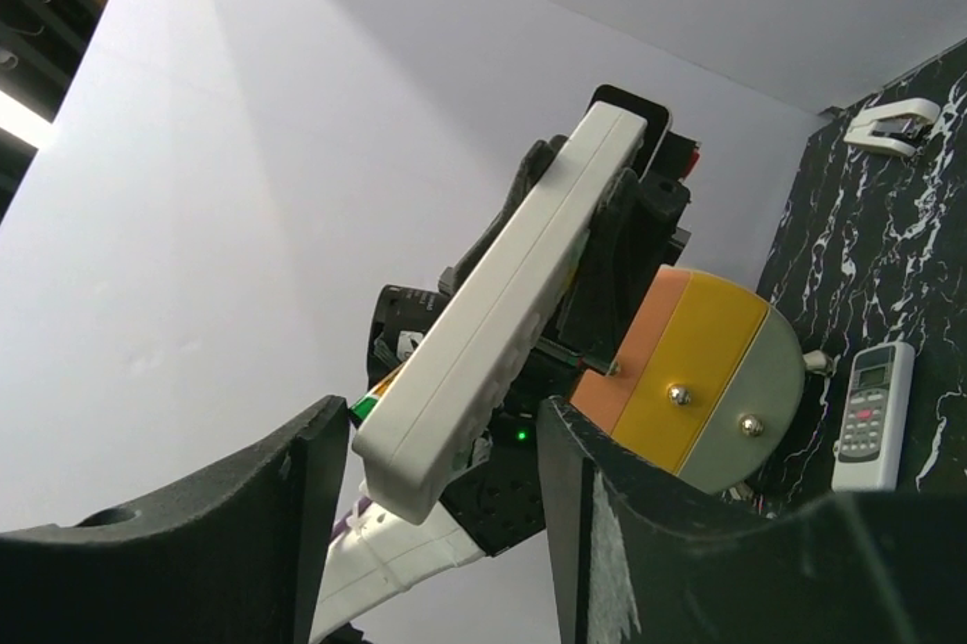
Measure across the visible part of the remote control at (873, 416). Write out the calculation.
Real size ≈ 4.7 cm
Edges: (845, 412), (904, 421)
Size in pixels = sqrt((904 - 845)^2 + (421 - 412)^2) = 60 px
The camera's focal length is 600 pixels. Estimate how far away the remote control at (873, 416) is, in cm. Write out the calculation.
Depth = focal length * real size / size in pixels = 600 * 4.7 / 60 = 47.0 cm
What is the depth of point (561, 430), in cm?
11.8
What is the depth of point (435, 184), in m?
0.798
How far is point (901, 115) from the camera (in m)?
0.598
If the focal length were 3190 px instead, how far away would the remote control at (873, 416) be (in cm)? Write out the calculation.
Depth = focal length * real size / size in pixels = 3190 * 4.7 / 60 = 249.9 cm
